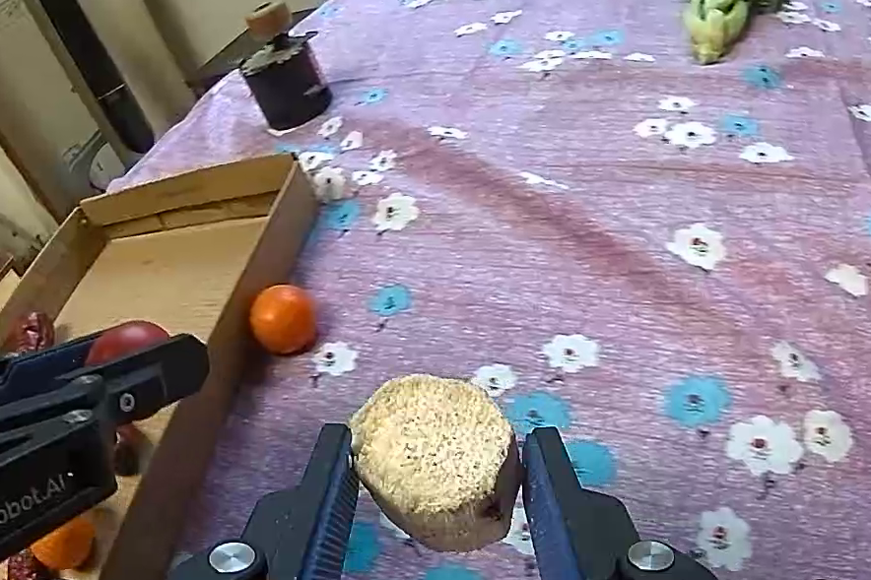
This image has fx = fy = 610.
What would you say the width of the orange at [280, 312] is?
About 30 millimeters.

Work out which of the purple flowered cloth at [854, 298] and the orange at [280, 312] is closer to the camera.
The purple flowered cloth.

